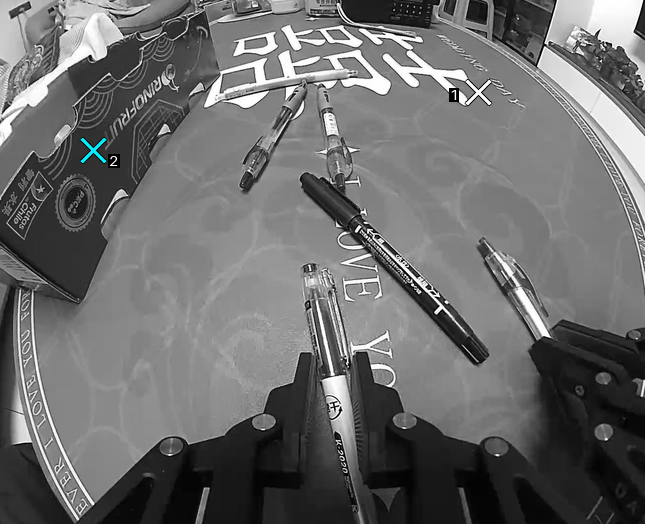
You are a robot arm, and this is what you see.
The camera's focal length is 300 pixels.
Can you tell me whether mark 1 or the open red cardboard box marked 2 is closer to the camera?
open red cardboard box marked 2
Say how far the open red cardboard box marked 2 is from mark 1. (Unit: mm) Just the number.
348
